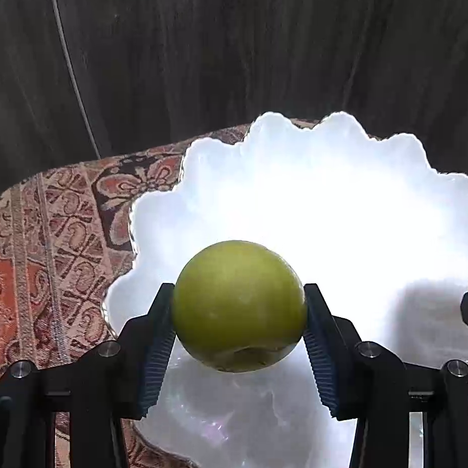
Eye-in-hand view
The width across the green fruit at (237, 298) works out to 4.4 cm.
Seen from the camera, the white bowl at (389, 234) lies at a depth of 23.9 cm.
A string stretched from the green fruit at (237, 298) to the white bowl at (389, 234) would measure 19.6 cm.
